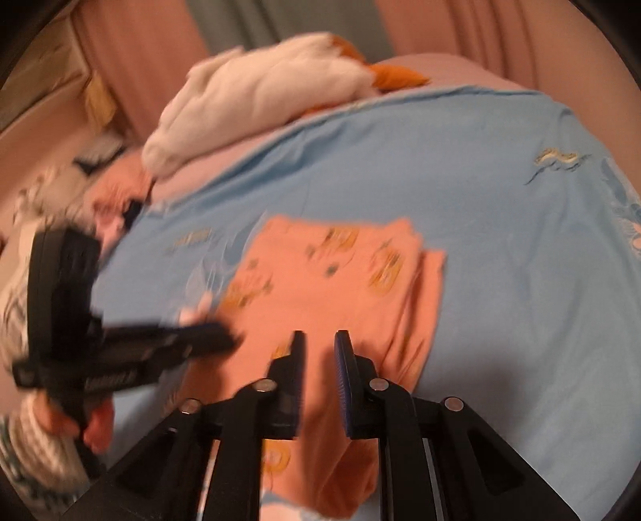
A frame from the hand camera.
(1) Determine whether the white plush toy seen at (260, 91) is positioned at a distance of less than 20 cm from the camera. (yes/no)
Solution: No
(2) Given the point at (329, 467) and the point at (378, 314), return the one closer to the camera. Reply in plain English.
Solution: The point at (329, 467) sits closer.
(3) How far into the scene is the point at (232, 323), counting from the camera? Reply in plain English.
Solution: 19.7 cm.
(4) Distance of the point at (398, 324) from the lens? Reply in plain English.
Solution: Roughly 15.3 cm.
